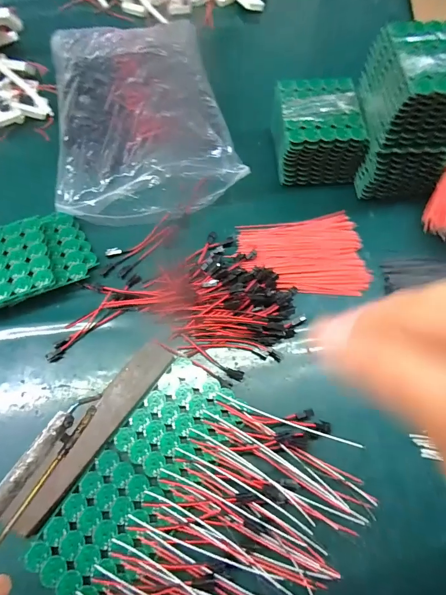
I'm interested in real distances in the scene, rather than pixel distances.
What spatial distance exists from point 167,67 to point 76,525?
1.806 ft

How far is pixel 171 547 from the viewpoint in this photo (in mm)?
296

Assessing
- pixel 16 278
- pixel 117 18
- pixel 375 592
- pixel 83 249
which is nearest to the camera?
pixel 375 592

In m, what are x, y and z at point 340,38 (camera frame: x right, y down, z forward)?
(0.218, -0.482, 0.638)

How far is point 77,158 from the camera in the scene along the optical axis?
42.8cm

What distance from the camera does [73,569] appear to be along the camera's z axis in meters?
0.295

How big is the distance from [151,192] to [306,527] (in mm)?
419

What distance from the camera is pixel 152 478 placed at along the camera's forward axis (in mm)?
322

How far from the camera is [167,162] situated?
1.283ft

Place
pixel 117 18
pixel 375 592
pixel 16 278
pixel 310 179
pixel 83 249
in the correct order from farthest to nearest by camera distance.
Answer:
pixel 117 18 → pixel 310 179 → pixel 83 249 → pixel 16 278 → pixel 375 592

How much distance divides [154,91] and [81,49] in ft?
0.456

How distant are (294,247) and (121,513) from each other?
13.13 inches

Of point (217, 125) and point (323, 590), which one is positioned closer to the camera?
point (323, 590)

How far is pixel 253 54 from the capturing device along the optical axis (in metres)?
0.635

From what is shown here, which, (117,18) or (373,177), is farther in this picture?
(117,18)

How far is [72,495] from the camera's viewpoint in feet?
1.037

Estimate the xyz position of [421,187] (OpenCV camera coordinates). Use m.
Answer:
(0.265, -0.147, 0.458)

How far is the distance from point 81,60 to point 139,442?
1.643ft

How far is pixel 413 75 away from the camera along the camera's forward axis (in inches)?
13.22

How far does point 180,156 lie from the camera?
39.5 cm

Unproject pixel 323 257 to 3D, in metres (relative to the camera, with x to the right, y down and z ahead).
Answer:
(0.124, -0.048, 0.420)

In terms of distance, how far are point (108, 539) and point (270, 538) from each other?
14.2 centimetres

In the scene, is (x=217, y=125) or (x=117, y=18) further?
(x=117, y=18)
